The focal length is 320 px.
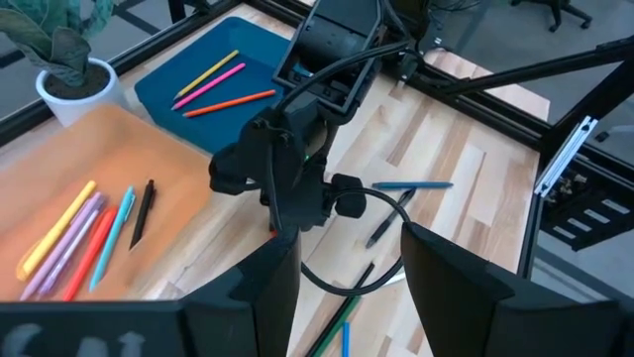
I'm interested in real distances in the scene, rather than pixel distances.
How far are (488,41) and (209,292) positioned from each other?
2928 mm

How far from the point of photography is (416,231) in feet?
0.315

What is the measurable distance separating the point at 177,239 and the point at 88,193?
137 mm

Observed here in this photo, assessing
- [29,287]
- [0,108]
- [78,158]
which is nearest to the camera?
[29,287]

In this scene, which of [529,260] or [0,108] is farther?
[0,108]

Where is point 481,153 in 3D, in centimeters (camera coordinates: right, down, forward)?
(30.7, -5.4, 60.7)

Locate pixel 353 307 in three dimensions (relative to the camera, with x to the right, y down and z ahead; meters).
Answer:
(0.042, 0.161, 0.410)

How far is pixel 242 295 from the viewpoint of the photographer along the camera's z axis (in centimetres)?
6.1

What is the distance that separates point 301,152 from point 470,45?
2563 millimetres

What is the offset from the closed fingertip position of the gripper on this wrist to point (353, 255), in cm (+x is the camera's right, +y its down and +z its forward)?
(3.6, 8.4, 34.3)

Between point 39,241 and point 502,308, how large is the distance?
19.77 inches

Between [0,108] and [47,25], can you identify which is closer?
[47,25]

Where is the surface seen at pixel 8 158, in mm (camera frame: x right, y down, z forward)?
(-430, -33, 438)

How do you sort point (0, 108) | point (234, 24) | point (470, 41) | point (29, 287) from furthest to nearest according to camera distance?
point (470, 41), point (0, 108), point (234, 24), point (29, 287)

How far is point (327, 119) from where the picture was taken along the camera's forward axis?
11.82 inches

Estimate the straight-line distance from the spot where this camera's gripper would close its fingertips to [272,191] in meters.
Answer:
0.177

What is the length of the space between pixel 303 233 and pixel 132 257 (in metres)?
0.213

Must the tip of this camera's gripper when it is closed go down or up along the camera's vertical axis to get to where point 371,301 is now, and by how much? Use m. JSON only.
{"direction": "down", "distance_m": 0.139}

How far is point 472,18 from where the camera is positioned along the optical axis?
259.0cm

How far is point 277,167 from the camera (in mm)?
279

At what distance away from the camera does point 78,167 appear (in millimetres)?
441

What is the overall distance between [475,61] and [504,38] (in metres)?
0.526

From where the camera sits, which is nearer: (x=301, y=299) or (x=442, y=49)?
(x=301, y=299)

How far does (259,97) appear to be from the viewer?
576mm

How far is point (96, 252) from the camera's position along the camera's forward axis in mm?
388

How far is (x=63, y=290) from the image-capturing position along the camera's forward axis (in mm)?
366

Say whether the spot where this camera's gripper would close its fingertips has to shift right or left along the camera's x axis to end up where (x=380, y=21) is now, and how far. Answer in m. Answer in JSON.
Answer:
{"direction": "right", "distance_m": 0.043}
